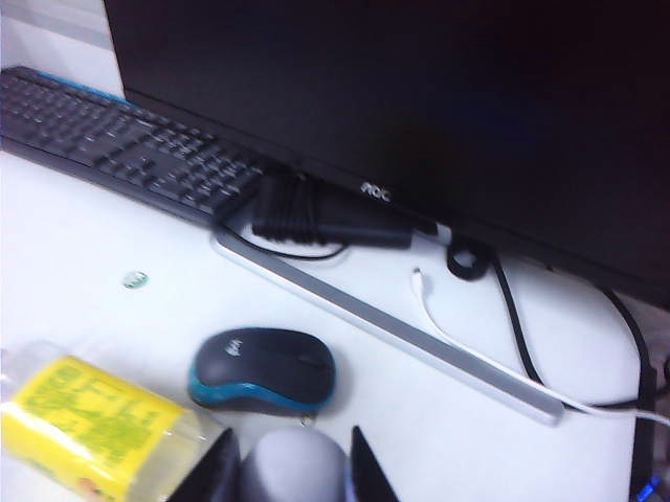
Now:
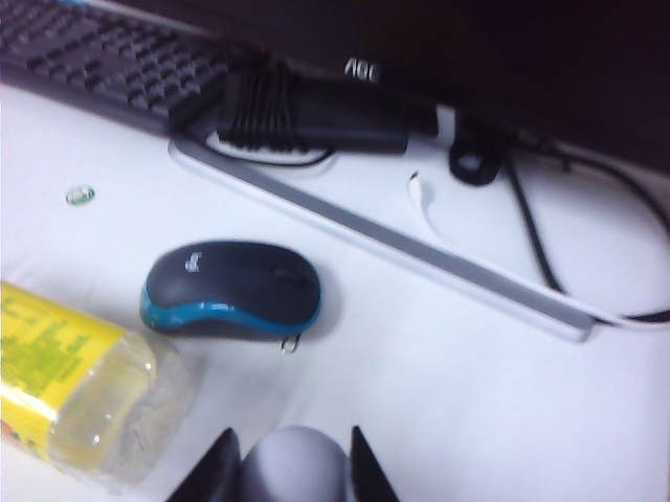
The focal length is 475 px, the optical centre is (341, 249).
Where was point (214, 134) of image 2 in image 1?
[248, 226]
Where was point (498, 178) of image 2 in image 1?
[488, 273]
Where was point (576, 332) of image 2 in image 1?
[549, 416]
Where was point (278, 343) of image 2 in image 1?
[299, 418]
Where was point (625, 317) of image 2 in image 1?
[592, 405]
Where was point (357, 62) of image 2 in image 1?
[371, 185]
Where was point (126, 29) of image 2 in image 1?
[175, 132]
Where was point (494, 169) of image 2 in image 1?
[485, 266]
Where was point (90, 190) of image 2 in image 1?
[144, 276]
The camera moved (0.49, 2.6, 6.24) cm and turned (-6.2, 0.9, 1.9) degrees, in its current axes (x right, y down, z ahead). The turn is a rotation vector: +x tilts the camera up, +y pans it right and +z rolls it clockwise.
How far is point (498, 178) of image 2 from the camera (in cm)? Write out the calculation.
Same point in image 1: (488, 273)
Lens distortion: small
Corrected for the turn = (488, 273) rotated by (6.2, -0.9, -1.9) degrees = (480, 217)
Shift in y = 217 − 178 = 39 px
Pixels from centre = 217 − 249 = -32 px
Depth = (focal length × move down − pixels from centre × move ahead) / shift = (475 × 2.6 − (-32) × 6.24) / 39 = (1235 − (-199.68)) / 39 = 1434.68 / 39 = 36.8 cm
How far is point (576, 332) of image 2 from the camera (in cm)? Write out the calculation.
Same point in image 1: (549, 416)
Lens distortion: small
Corrected for the turn = (549, 416) rotated by (6.2, -0.9, -1.9) degrees = (538, 353)
Shift in x = 538 − 576 = -38 px
Pixels from centre = 538 − 341 = 197 px
Depth = (focal length × move right − pixels from centre × move ahead) / shift = (475 × 0.49 − 197 × 6.24) / (-38) = (232.75 − 1229.28) / (-38) = -996.53 / (-38) = 26.2 cm
